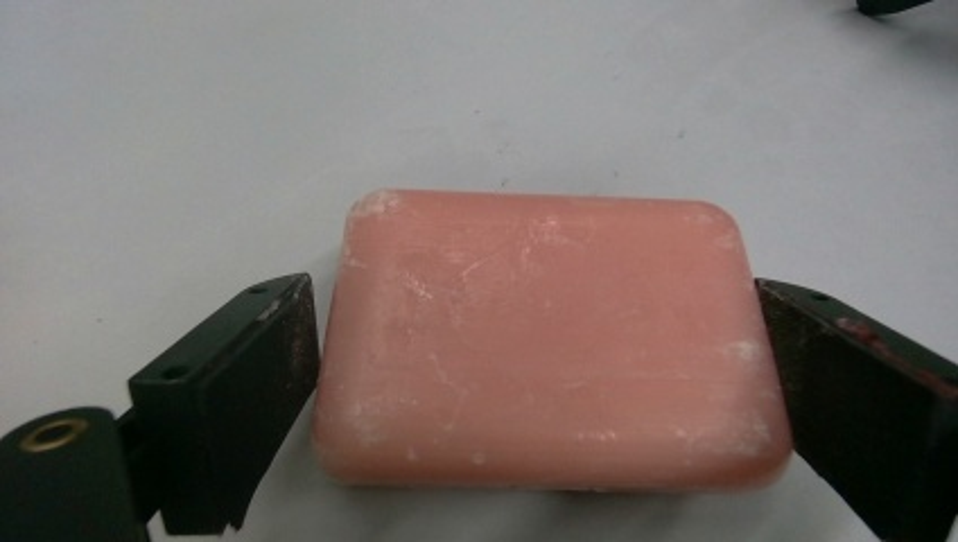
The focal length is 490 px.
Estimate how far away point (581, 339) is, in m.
0.072
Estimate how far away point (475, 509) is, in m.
0.095
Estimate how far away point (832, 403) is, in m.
0.070
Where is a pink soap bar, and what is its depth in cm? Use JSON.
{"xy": [547, 360], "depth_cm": 7.0}
